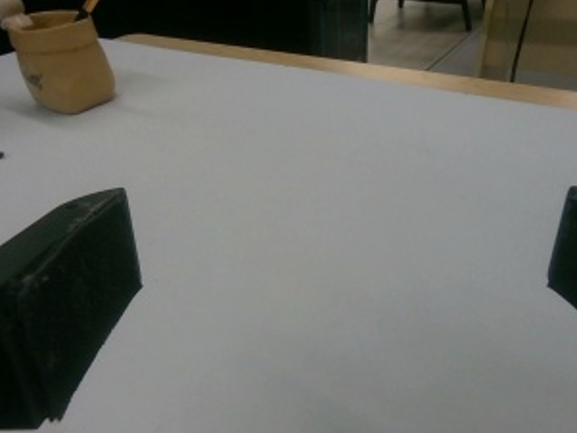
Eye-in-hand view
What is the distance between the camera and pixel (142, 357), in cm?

18.4 cm

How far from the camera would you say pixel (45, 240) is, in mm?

69 mm

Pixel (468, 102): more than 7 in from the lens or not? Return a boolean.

True

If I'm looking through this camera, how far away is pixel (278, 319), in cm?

19.2 cm

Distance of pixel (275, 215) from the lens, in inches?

10.0 in

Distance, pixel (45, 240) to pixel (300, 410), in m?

0.120 m

